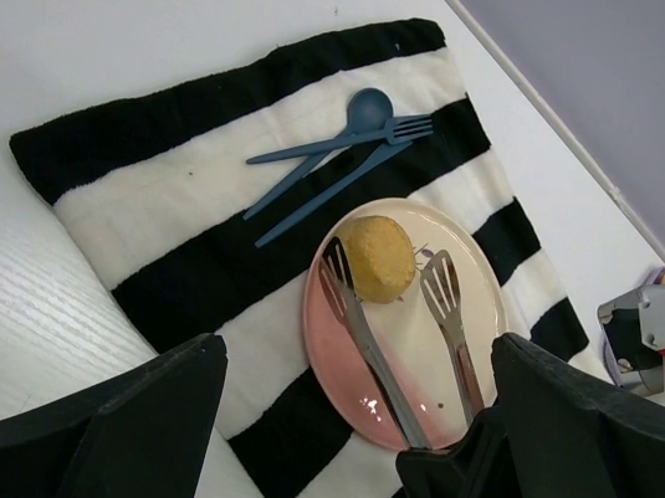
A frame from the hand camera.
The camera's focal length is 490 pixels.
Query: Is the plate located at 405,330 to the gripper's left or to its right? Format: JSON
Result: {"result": "right"}
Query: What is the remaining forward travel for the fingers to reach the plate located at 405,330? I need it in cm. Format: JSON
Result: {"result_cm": 14.6}
